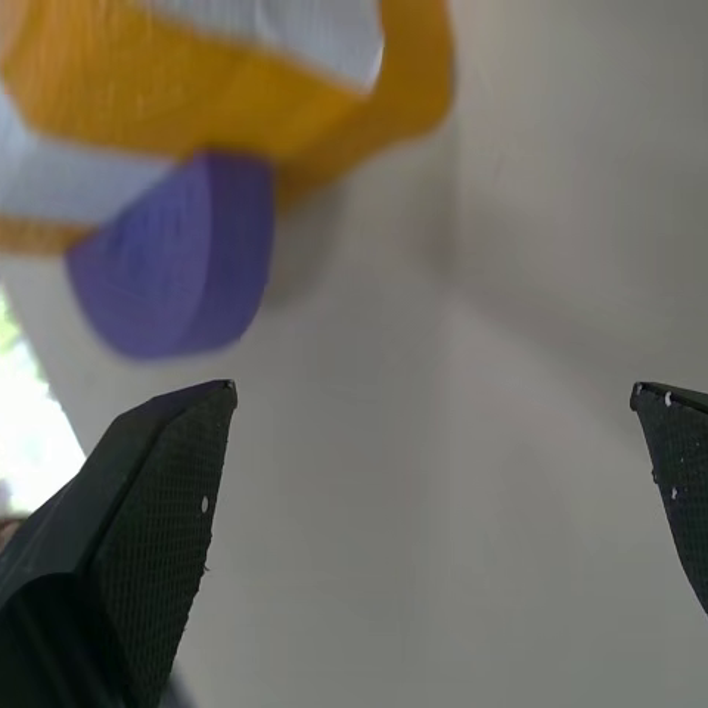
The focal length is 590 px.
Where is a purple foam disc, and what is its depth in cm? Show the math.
Pixel: (170, 279)
Edge pixels: (143, 197), (245, 329)
Span in the image = √((245 - 143)² + (329 - 197)²) = 167 px
Real span ≈ 5.2 cm
Depth = focal length × real span / span in the image = 590 × 5.2 / 167 = 18.4 cm
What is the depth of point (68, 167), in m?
0.156
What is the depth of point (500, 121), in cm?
16.7
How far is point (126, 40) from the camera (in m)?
0.113
